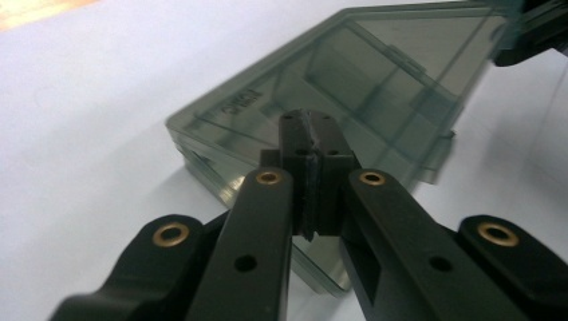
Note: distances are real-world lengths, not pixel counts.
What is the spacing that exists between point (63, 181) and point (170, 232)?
0.161 meters

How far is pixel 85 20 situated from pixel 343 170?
27.5 cm

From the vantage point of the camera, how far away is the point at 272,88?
0.801 ft

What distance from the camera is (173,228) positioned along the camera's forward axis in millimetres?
66

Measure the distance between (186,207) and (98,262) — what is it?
0.185ft

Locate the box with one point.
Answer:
(374, 74)

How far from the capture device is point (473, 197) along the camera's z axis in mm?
252

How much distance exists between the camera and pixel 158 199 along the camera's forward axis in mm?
189

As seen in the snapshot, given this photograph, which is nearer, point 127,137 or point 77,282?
point 77,282

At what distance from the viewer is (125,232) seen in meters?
0.176

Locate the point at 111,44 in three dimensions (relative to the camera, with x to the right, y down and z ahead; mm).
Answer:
(-144, -97, 241)

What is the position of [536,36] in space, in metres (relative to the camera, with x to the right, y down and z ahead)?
(0.164, -0.081, 0.188)

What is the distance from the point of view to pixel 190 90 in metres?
0.238

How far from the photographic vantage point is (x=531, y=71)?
1.252 feet

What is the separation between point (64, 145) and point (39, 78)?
2.47 inches

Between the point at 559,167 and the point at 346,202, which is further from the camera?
the point at 559,167

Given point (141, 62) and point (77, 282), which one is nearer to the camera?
point (77, 282)

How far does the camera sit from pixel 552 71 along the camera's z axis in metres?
0.396
